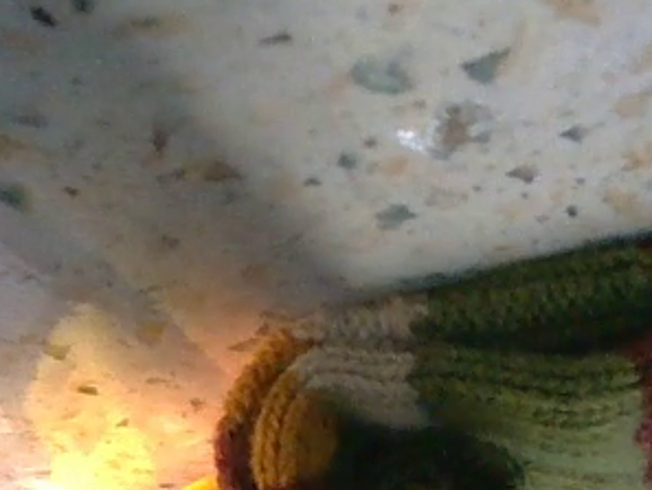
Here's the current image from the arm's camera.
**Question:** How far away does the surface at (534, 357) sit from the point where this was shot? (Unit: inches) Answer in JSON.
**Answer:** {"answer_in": 3.0}

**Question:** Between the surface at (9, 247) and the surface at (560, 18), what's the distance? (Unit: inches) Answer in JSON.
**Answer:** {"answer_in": 1.6}

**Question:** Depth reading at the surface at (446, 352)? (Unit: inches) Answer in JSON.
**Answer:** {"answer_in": 2.9}

